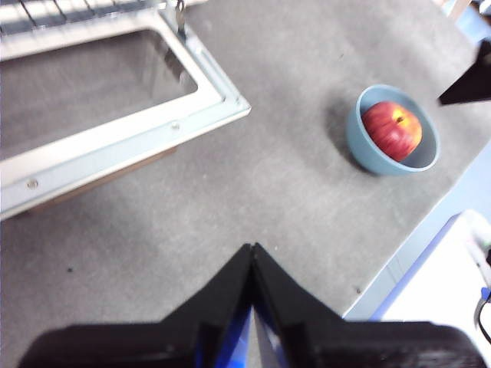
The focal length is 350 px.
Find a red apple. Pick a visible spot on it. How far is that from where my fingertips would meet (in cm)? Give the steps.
Where the fingertips would meet: pixel (254, 268), depth ~ 12.3 cm
Red apple: pixel (391, 128), depth ~ 41.5 cm
Ahead = object depth - fingertip depth = 41.5 - 12.3 = 29.2 cm
Right of the fingertips ~ 16.5 cm
Down from the fingertips ~ -9.6 cm
Total distance = sqrt(ahead**2 + right**2 + down**2) = sqrt(29.2**2 + 16.5**2 + (-9.6)**2) = 34.9 cm
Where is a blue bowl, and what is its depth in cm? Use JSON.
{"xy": [360, 142], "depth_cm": 41.3}
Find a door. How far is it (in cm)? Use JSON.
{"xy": [100, 114], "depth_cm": 34.6}
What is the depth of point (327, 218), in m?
0.394
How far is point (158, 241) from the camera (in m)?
0.312
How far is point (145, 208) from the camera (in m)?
0.321
